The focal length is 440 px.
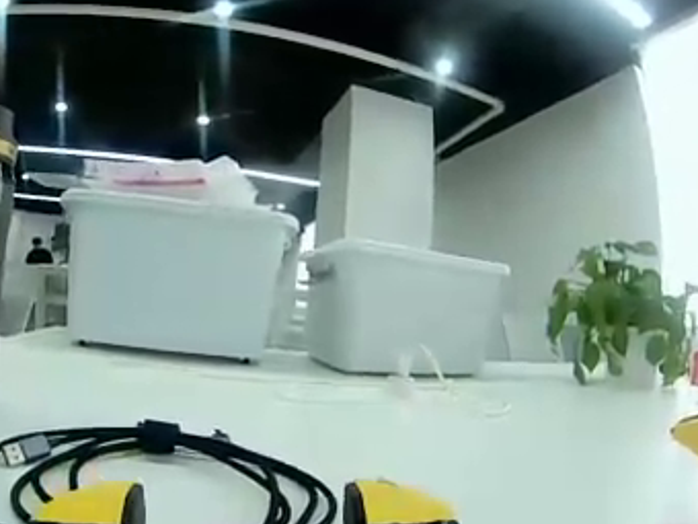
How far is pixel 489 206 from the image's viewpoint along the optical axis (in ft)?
12.64

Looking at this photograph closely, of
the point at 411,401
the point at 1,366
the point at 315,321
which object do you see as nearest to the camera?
the point at 1,366

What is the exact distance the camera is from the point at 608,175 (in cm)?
254.7

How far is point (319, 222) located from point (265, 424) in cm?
330.3

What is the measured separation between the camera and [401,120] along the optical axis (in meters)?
3.38

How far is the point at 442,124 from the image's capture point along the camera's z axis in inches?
162.58

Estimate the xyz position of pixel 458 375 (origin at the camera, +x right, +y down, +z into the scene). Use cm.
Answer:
(24.3, 23.5, 88.8)

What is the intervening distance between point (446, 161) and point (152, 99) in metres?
3.21

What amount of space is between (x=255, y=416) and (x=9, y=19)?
154.25 inches

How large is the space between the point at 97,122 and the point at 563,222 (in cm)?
474.3

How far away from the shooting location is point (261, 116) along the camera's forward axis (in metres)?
4.23

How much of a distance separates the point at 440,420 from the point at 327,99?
3855mm

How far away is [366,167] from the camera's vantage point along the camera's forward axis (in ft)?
10.49

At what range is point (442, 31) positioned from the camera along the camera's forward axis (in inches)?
109.58

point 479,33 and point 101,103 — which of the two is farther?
point 101,103

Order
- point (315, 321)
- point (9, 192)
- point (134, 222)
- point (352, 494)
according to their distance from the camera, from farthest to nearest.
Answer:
1. point (315, 321)
2. point (134, 222)
3. point (9, 192)
4. point (352, 494)

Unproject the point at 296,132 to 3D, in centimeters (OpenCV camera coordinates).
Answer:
(-52.9, -140.3, 453.1)

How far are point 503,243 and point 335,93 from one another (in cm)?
200.7

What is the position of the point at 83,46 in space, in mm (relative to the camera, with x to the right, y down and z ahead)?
(-2193, -1947, 2906)

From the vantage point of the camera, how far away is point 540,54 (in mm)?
2777

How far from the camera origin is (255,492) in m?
0.22

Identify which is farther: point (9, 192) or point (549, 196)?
point (549, 196)

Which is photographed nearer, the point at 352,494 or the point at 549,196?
the point at 352,494
